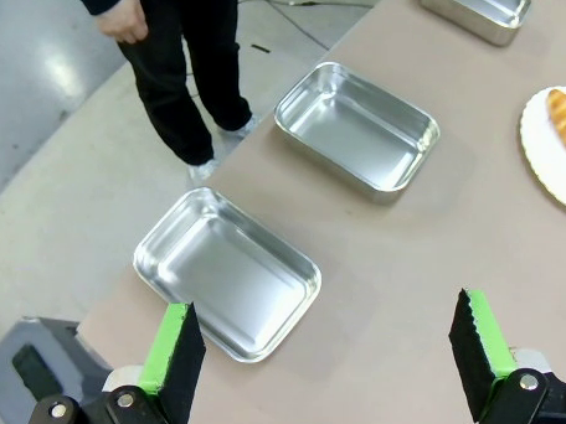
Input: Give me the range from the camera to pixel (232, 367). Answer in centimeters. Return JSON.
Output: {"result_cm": 47.9}
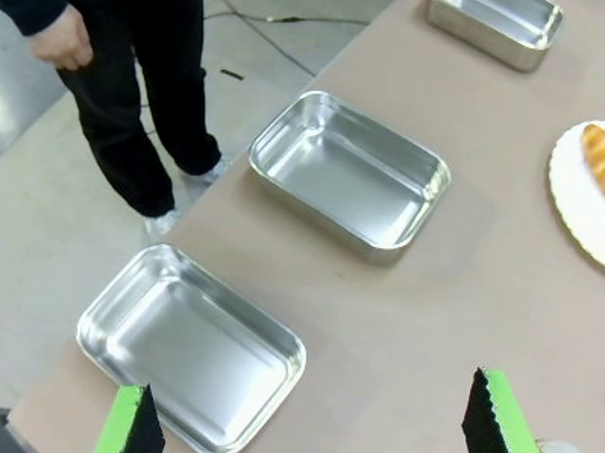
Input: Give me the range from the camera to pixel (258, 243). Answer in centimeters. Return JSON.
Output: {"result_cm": 56.1}
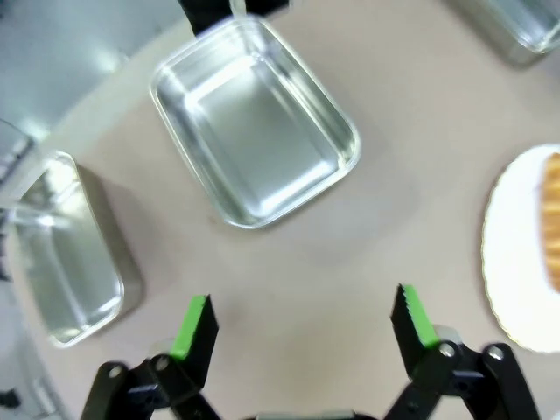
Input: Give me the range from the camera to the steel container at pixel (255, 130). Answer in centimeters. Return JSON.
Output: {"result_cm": 30.6}
